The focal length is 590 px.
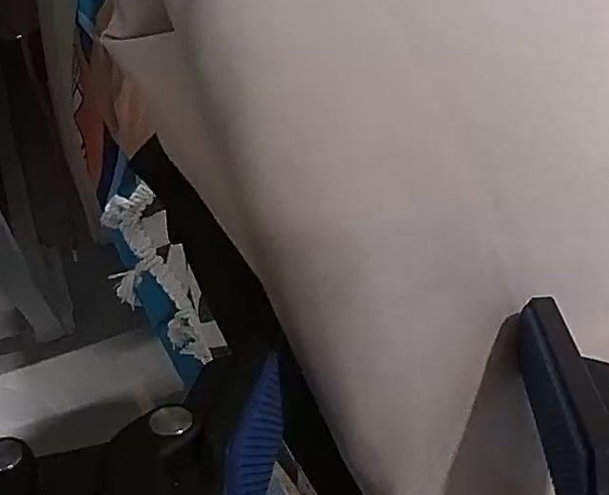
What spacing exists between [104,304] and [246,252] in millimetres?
527

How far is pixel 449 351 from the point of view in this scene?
3.99 inches

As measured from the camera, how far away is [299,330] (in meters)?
0.10

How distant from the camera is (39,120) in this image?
612mm

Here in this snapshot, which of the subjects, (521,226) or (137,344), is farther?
(137,344)

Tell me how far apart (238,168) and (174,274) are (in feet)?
0.46

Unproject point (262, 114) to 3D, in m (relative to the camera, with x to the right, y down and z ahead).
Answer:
(-0.008, -0.025, 0.108)

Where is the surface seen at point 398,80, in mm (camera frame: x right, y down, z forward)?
(19, -34, 116)

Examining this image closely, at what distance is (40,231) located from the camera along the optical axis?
0.59 m

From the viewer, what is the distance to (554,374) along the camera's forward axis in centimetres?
8.6

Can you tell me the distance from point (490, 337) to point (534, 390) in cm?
1.4

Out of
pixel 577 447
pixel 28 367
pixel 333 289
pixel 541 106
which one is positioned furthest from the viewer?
pixel 28 367

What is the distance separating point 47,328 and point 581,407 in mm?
545

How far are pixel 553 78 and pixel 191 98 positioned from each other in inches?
3.41

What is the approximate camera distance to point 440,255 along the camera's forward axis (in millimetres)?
107

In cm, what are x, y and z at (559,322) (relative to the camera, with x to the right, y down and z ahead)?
(4.5, 1.5, 9.8)

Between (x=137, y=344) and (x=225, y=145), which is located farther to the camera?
(x=137, y=344)

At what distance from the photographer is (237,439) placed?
7.9 centimetres

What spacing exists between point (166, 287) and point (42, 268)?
0.36 metres

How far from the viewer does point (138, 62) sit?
0.412 feet

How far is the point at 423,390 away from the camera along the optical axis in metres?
0.10

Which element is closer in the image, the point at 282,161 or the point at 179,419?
the point at 179,419

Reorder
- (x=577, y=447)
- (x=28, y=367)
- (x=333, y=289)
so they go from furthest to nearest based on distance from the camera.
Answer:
(x=28, y=367)
(x=333, y=289)
(x=577, y=447)
